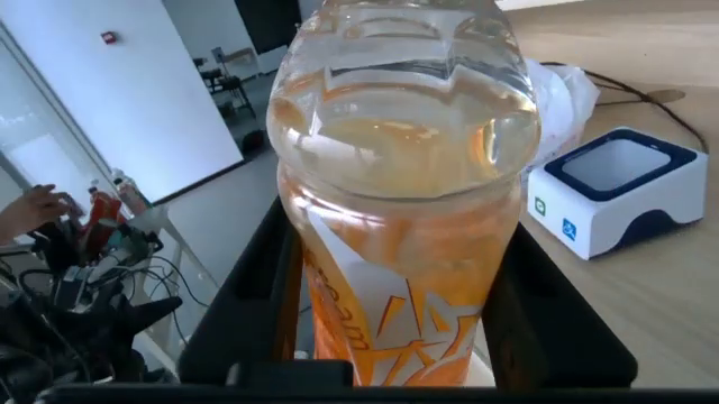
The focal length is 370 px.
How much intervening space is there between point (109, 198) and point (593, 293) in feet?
5.121

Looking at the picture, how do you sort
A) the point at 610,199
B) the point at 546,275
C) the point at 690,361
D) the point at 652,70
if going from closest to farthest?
the point at 546,275
the point at 690,361
the point at 610,199
the point at 652,70

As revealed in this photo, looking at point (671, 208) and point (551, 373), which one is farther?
point (671, 208)

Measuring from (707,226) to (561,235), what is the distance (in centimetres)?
11.5

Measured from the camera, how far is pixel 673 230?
32.6 centimetres

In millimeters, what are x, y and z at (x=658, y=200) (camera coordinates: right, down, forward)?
(255, -3, 304)

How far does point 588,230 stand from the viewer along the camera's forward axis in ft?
1.017

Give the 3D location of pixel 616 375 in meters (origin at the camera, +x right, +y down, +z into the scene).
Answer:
(0.047, 0.031, 0.065)

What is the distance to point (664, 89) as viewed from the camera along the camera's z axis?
538 mm

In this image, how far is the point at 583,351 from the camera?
2.73 inches

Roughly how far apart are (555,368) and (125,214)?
1.611 m

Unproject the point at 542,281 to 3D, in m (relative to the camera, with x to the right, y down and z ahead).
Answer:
(0.045, 0.018, 0.088)

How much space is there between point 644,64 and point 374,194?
694 mm

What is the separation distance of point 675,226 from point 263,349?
0.391 metres

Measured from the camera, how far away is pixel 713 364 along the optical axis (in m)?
0.235

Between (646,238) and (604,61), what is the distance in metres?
0.434

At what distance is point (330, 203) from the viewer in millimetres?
81

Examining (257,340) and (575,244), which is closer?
(257,340)

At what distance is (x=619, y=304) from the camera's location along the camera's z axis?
288mm

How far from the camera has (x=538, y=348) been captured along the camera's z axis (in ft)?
0.234

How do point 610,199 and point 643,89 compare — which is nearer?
point 610,199

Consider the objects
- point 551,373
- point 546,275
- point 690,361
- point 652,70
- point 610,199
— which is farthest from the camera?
point 652,70

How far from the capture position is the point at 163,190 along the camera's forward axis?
3.567m
